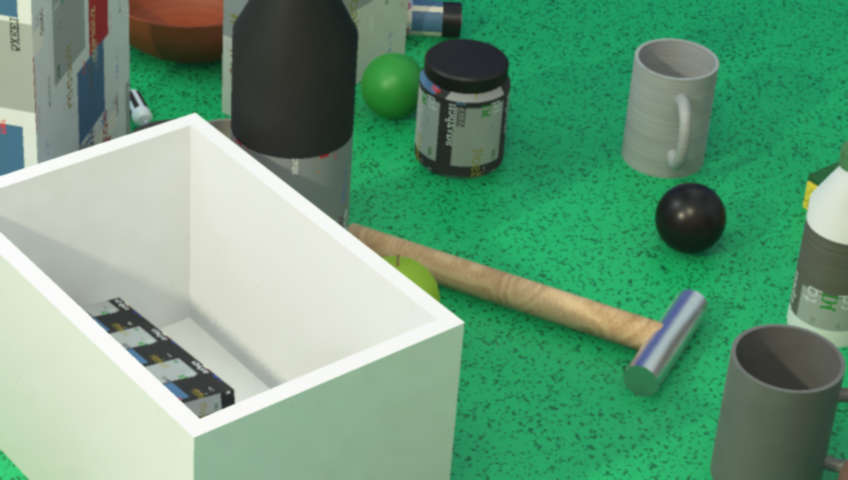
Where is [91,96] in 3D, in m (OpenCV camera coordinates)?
(-0.255, -0.110, 1.659)

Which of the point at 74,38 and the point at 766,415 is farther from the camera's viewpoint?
the point at 74,38

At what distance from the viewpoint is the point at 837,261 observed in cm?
159.4

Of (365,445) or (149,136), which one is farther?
(149,136)

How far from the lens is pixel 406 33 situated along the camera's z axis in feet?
6.525

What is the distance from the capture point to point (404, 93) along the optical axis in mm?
1839

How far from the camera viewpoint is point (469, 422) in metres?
1.532

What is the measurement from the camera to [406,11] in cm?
194.3

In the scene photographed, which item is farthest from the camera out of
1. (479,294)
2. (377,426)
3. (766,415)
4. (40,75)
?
(479,294)

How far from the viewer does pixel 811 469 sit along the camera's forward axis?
1463 mm

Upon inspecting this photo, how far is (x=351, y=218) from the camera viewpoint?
68.50 inches

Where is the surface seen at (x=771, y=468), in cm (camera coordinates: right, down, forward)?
(23.3, 15.3, 145.3)

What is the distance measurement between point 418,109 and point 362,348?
40.7 cm

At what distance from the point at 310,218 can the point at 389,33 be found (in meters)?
0.535

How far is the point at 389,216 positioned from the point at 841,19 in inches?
22.82

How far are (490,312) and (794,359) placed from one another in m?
0.258

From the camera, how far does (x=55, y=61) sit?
61.51 inches

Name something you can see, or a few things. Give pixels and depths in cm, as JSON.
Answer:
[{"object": "hammer", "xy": [562, 307], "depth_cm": 162.0}, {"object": "ball", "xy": [391, 85], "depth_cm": 183.6}]
